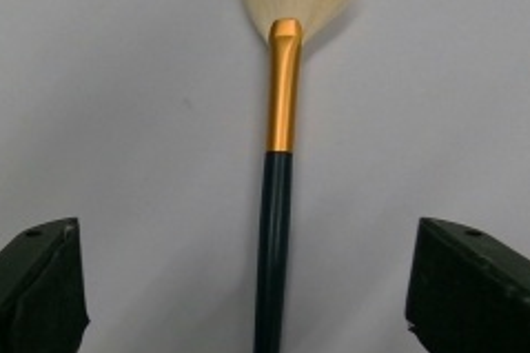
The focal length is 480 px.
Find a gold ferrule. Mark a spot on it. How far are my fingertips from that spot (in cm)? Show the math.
Where the fingertips would meet: at (258, 280), depth ≈ 11.4 cm
Gold ferrule: at (287, 29), depth ≈ 12.6 cm
Forward = object depth - fingertip depth = 12.6 - 11.4 = 1.2 cm
Right of the fingertips ≈ 0.9 cm
Down from the fingertips ≈ -6.5 cm
Total distance = √(forward² + right² + down²) = √(1.2² + 0.9² + (-6.5)²) = 6.7 cm
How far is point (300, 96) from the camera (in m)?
0.13
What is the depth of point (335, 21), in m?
0.13
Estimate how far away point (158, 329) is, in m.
0.14
